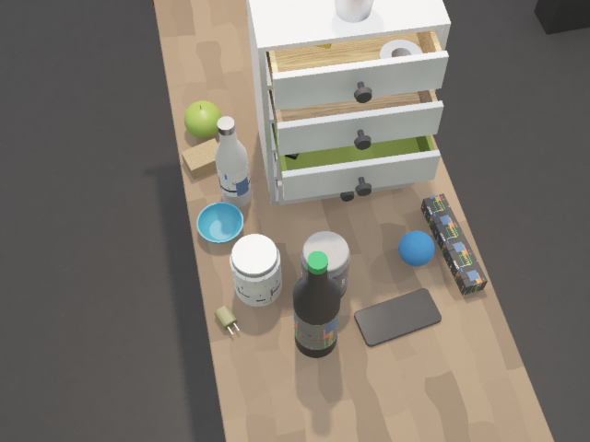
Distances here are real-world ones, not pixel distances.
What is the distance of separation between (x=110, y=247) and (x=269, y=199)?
1190 mm

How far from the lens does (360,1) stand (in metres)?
1.04

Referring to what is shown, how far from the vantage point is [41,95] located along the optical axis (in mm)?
2826

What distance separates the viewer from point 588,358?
2239 mm

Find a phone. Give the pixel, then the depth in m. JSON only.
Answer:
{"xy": [397, 317], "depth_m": 1.298}

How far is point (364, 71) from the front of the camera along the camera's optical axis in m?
1.06

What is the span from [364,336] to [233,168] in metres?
0.39

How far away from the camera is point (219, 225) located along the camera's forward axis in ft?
4.62

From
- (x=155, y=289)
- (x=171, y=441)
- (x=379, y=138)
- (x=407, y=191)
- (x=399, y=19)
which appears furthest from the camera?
(x=155, y=289)

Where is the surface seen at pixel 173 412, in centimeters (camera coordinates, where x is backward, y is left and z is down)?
(-217.4, 36.7, 57.9)

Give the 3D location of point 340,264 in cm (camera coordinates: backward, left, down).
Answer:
(-121.1, -7.7, 7.4)

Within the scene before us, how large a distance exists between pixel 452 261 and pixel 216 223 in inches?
18.05

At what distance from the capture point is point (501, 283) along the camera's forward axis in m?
2.38

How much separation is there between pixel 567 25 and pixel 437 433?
2.25 meters

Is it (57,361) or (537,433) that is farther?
(57,361)

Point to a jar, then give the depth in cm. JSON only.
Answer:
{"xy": [256, 270], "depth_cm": 121.5}

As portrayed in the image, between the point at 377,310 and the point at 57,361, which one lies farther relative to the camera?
the point at 57,361

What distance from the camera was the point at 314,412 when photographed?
4.004 ft

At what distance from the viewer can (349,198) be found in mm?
1385
